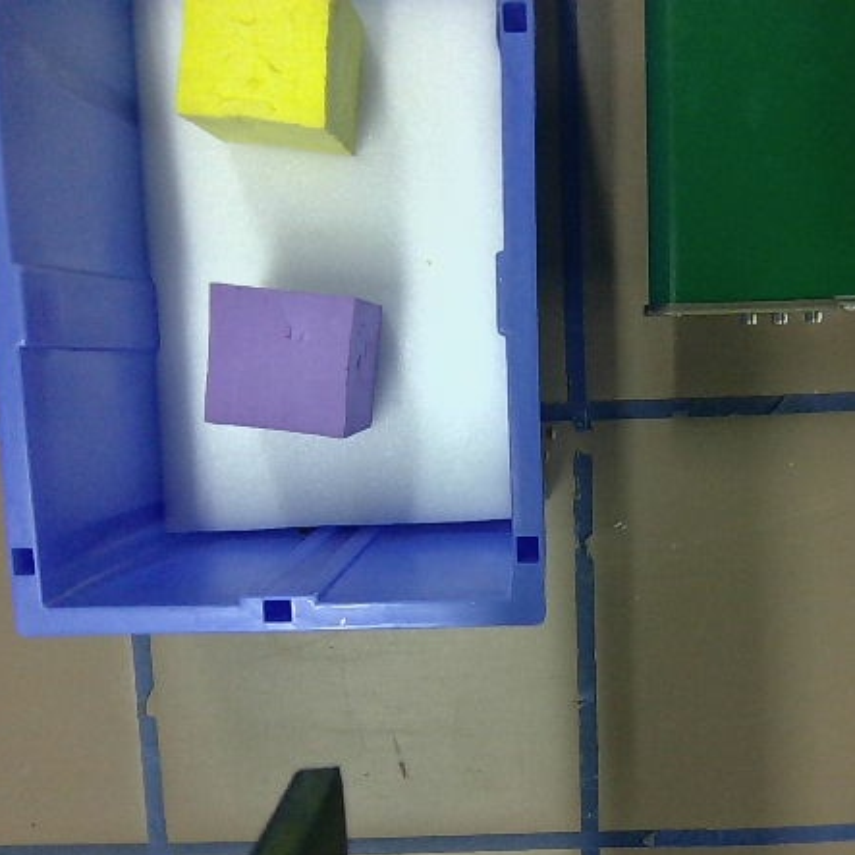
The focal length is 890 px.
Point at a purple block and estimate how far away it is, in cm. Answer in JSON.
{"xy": [294, 356], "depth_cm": 37.1}
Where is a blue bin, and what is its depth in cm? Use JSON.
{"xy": [101, 568], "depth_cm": 37.7}
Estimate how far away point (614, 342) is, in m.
0.459
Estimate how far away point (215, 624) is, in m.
0.337
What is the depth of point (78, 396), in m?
0.365
